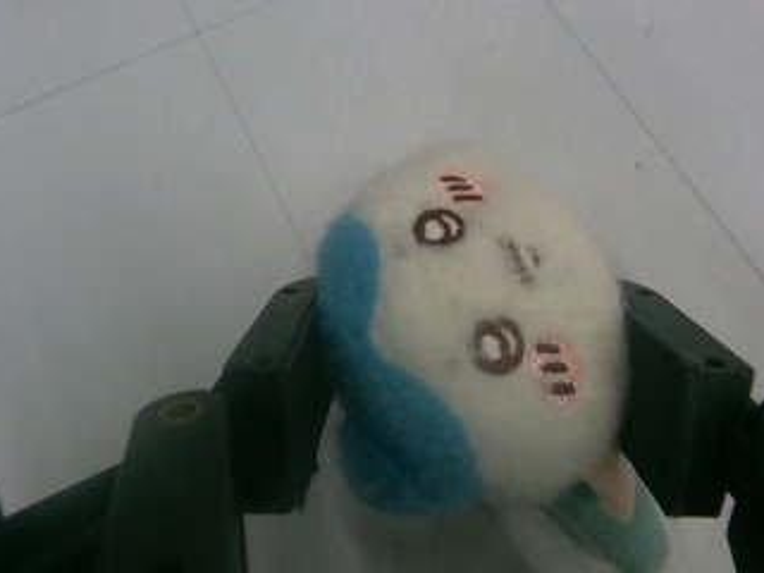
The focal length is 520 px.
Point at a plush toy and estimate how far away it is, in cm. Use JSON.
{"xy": [473, 340], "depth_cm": 6.5}
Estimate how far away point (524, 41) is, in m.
0.138
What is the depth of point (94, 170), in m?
0.130
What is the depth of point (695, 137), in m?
0.129
